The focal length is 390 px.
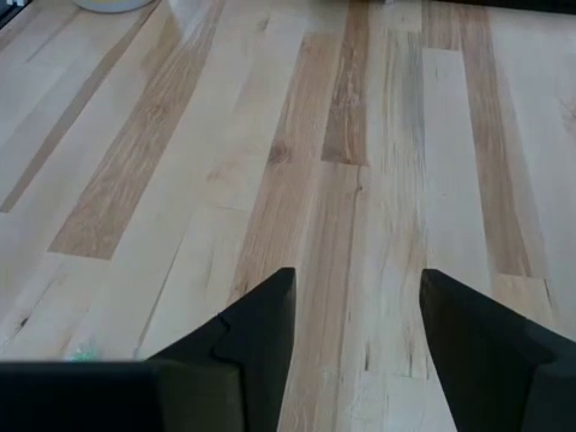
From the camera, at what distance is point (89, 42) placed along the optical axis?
0.43m

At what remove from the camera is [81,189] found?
1.036 feet

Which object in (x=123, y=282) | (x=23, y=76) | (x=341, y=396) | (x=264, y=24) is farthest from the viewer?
(x=264, y=24)

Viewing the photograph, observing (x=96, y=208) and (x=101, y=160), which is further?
(x=101, y=160)

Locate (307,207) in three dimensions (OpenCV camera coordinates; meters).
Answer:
(0.016, -0.007, 0.299)

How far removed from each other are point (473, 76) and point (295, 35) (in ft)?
0.64

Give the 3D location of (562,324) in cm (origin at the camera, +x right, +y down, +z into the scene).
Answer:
(17.9, 7.1, 23.8)

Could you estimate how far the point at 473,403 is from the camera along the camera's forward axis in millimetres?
73

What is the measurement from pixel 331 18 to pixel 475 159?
24.6cm

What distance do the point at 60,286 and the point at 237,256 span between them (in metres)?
0.12

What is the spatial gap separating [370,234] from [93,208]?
0.683ft

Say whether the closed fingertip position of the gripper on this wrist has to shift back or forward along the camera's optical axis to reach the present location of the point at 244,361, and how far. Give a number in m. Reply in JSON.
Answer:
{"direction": "back", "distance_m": 0.048}

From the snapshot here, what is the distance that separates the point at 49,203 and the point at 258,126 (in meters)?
0.17

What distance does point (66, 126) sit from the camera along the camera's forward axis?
355 mm

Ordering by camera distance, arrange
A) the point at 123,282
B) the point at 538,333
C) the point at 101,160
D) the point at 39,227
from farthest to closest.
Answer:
1. the point at 101,160
2. the point at 39,227
3. the point at 123,282
4. the point at 538,333

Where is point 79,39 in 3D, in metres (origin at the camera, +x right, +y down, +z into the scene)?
(-0.219, -0.188, 0.431)

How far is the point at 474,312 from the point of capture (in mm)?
74

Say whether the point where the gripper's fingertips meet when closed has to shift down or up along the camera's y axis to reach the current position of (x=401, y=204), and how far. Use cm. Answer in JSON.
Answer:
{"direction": "up", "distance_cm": 2.8}

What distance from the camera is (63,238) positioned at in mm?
291

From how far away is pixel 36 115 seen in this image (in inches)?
14.34

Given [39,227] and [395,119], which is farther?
[395,119]

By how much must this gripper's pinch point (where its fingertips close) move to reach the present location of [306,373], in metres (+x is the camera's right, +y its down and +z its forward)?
(-0.009, 0.075, 0.123)

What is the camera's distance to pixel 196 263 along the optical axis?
0.903 feet

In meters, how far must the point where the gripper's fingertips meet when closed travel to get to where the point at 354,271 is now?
0.16

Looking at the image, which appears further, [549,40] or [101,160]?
[549,40]

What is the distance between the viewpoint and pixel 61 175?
32.4 centimetres

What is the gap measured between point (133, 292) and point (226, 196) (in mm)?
94
